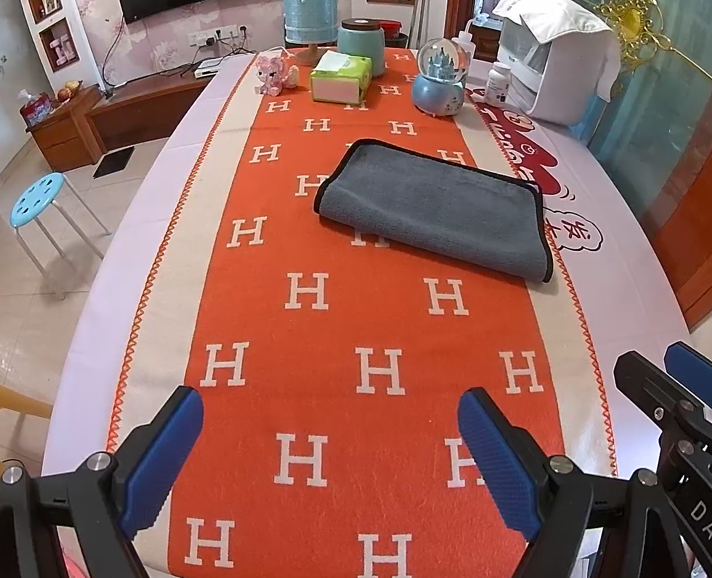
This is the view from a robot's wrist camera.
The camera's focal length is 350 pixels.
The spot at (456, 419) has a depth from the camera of 29 centimetres.
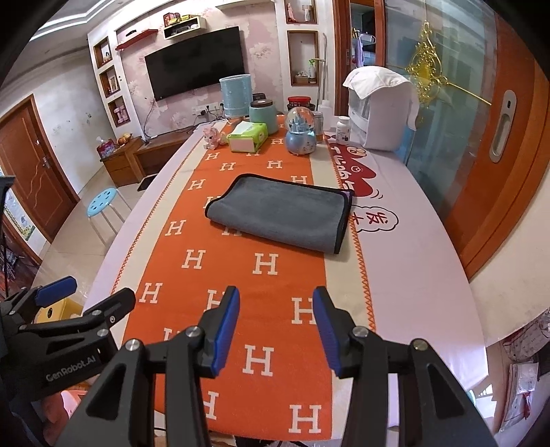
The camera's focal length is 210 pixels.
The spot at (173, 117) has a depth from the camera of 204 centimetres.
